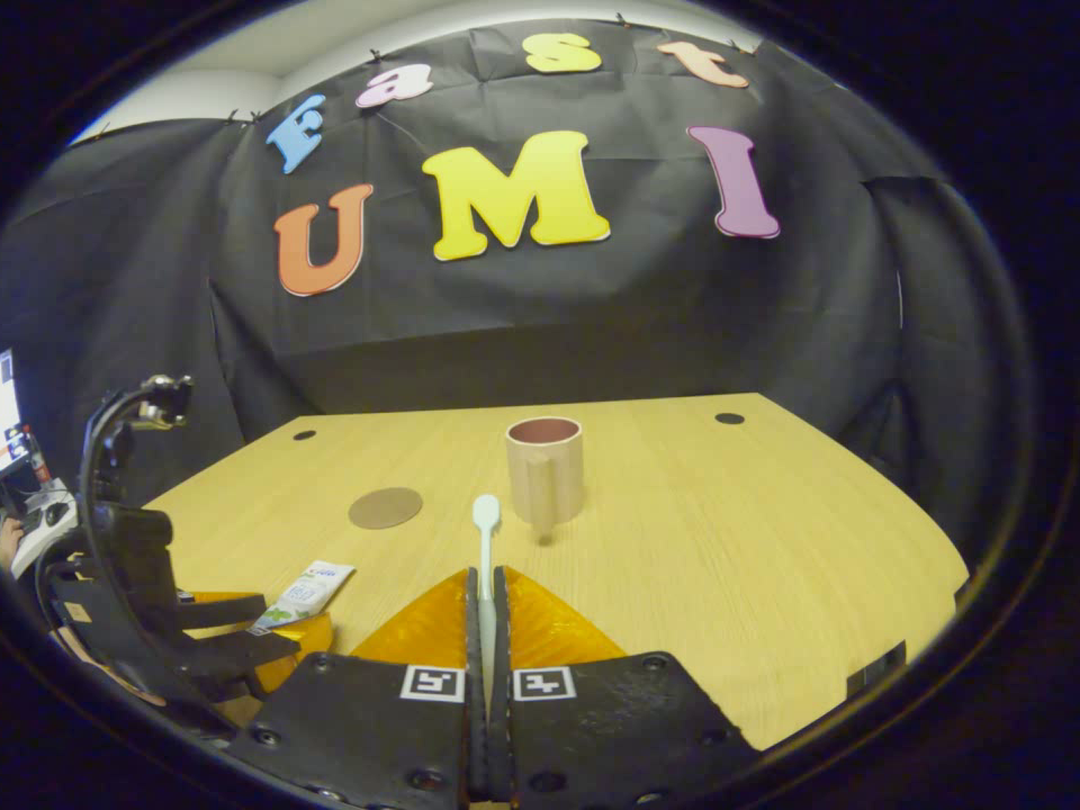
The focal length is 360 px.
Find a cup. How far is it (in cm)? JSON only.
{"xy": [545, 467], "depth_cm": 29.4}
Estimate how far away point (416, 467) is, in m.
0.52
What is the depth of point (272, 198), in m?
0.71
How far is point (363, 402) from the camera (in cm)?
82.4
